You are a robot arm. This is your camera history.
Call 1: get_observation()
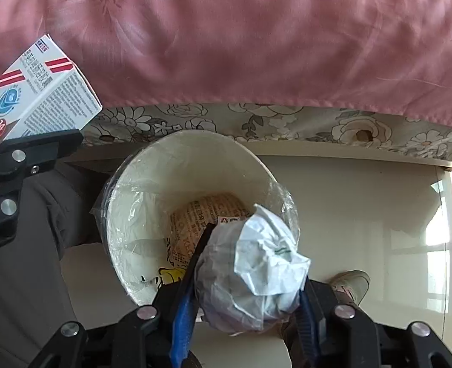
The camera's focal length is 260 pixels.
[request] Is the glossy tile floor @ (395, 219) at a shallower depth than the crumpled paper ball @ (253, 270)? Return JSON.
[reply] {"value": false}
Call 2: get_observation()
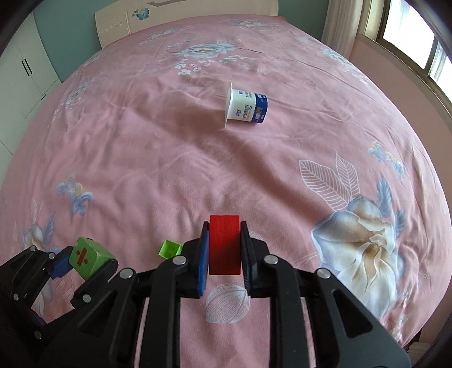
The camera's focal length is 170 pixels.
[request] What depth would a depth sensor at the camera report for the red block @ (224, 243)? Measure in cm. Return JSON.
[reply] {"value_cm": 10.7}
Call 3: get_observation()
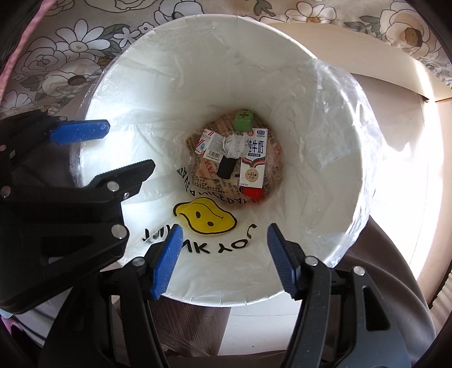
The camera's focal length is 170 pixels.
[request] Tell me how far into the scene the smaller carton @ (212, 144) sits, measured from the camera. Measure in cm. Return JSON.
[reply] {"value_cm": 33.0}
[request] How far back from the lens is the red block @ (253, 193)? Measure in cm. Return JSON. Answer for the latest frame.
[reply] {"value_cm": 34.9}
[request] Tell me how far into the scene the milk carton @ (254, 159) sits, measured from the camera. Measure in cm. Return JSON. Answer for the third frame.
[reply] {"value_cm": 33.5}
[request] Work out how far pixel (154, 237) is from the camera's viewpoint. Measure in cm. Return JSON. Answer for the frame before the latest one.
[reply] {"value_cm": 20.2}
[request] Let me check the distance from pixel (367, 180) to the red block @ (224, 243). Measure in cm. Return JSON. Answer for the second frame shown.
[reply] {"value_cm": 26.1}
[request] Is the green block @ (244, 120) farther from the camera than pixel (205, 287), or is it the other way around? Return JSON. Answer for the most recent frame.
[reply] {"value": "green block @ (244, 120)"}
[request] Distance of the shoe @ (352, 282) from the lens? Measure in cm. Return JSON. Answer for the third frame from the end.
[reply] {"value_cm": 50.5}
